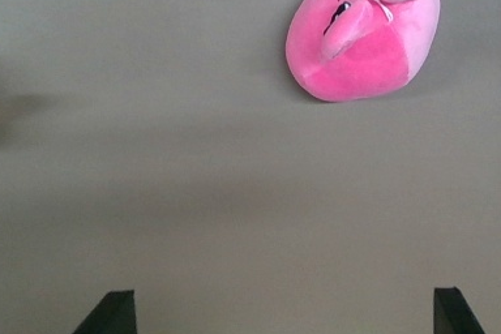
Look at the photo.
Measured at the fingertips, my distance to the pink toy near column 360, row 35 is 37.3 centimeters.
